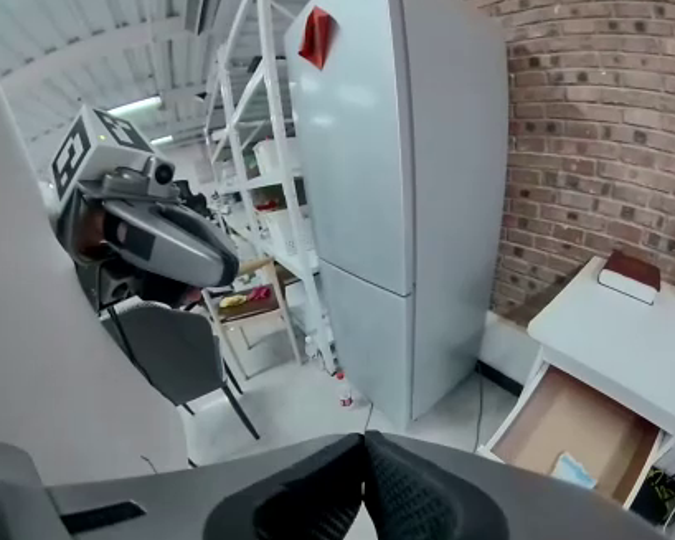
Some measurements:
From the camera, how far is the spot at (398,288) (centimeters)? 68.7
How long would a straight line from the spot at (398,288) to the spot at (334,212) be (centimeters)? 35.7
Is the spot at (190,217) in excess of 10 cm from the lens? Return a boolean. true
What is the true 3D distance from the spot at (335,123) to the spot at (565,334) (centimeters)? 77.2
